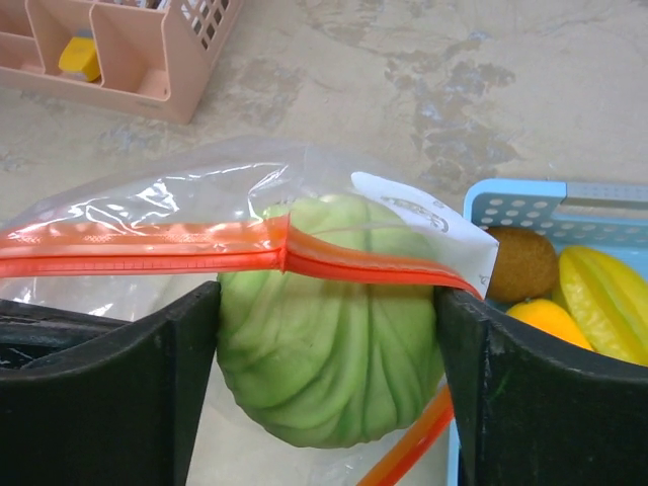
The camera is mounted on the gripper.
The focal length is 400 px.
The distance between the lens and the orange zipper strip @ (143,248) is 96 millimetres.
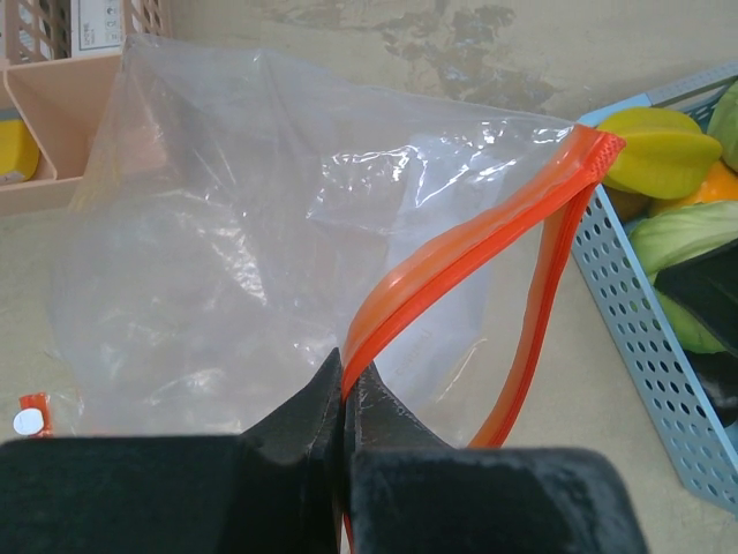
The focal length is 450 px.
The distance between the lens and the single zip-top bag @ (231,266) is 366 millimetres.
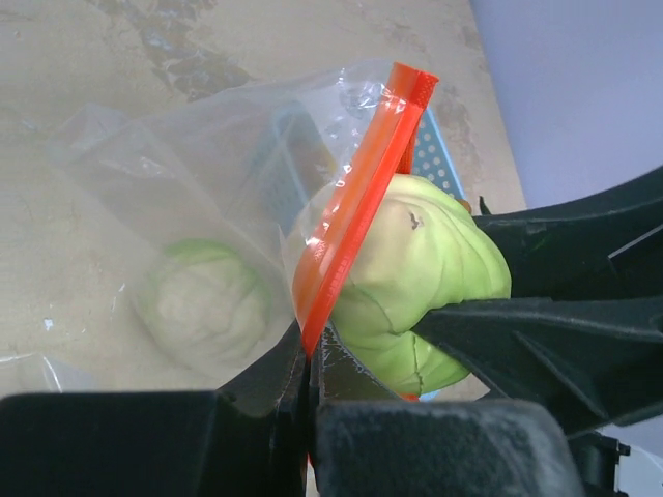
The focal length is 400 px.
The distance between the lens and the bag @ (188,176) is 363 millimetres.
